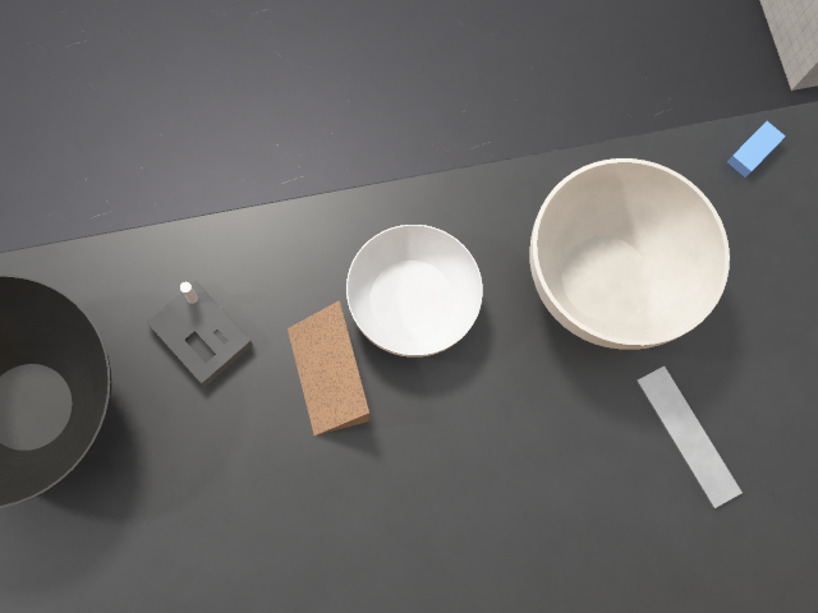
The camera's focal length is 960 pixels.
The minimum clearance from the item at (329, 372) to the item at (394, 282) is 0.3 inches.
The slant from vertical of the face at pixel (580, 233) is 46 degrees.
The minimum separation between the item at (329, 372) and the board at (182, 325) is 1.4 inches.
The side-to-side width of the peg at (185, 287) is 0.4 inches.
